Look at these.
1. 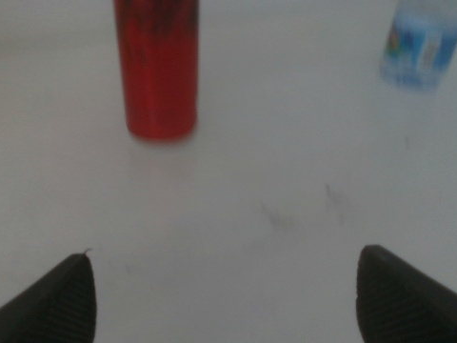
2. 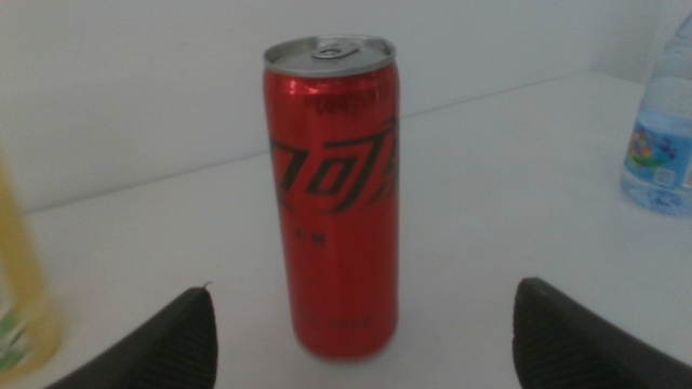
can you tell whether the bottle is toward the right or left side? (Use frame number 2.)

right

